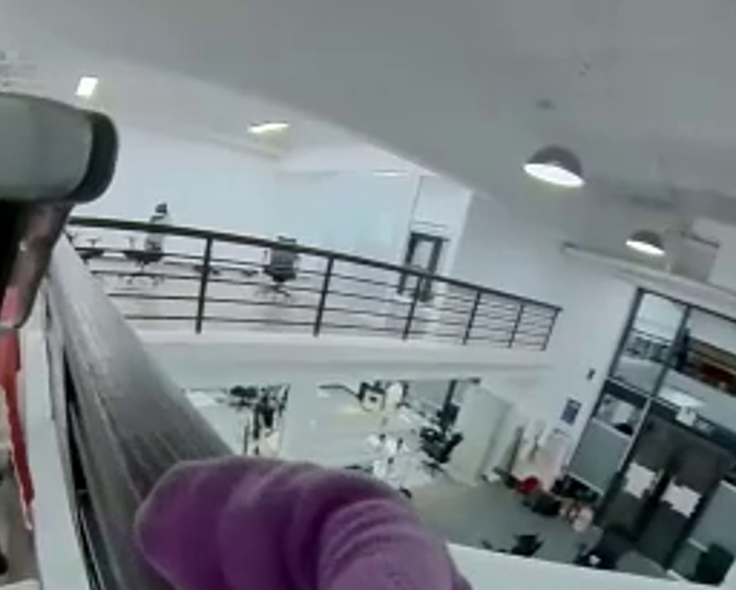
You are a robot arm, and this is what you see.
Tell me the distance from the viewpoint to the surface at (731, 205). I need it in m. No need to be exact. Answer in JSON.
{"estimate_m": 5.0}
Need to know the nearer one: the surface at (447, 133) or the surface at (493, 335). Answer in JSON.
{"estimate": "surface at (447, 133)"}
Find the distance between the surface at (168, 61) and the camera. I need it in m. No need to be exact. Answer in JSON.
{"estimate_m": 3.1}
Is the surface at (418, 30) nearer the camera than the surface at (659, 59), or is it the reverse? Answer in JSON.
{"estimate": "surface at (659, 59)"}
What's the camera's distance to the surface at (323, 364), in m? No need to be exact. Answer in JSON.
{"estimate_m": 4.4}
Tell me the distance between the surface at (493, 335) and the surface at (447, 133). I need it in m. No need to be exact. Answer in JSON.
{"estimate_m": 3.3}
